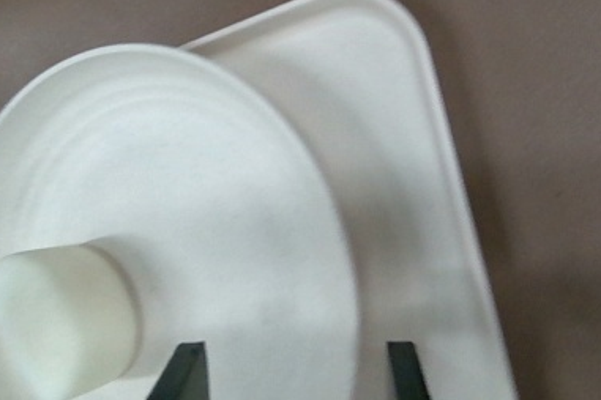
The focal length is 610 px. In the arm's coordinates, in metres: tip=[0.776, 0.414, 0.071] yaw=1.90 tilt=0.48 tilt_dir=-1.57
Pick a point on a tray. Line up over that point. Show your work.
Tray: at (339, 60)
Going straight down, the gripper lands at: (378, 321)
Error right in the image: about -0.013 m
Error up in the image: about 0.094 m
Image right, in the arm's axes = (cos(yaw), sin(yaw)) = (cos(1.90), sin(1.90)) = (-0.323, 0.946)
Image up, in the arm's axes = (-sin(yaw), cos(yaw)) = (-0.946, -0.323)
Move = error right * image right + error up * image up = -0.013 * (-0.323, 0.946) + 0.094 * (-0.946, -0.323) = (-0.085, -0.043) m
Target = tip + move = (0.776, 0.414) + (-0.085, -0.043) = (0.691, 0.371) m
Length of the move = sqrt((-0.085)^2 + (-0.043)^2) = 0.095 m
Lined up before moving (within 0.02 m)? 0.095 >= 0.02, so no
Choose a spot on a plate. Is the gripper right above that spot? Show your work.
Plate: at (139, 155)
Going straight down, the gripper lands at: (378, 321)
Error right in the image: about -0.109 m
Error up in the image: about 0.062 m
Image right, in the arm's axes = (cos(yaw), sin(yaw)) = (cos(1.90), sin(1.90)) = (-0.323, 0.946)
Image up, in the arm's axes = (-sin(yaw), cos(yaw)) = (-0.946, -0.323)
Move = error right * image right + error up * image up = -0.109 * (-0.323, 0.946) + 0.062 * (-0.946, -0.323) = (-0.023, -0.123) m
Target = tip + move = (0.776, 0.414) + (-0.023, -0.123) = (0.753, 0.291) m
Length of the move = sqrt((-0.023)^2 + (-0.123)^2) = 0.125 m
Lined up (within 0.02 m)? 0.125 >= 0.02, so no
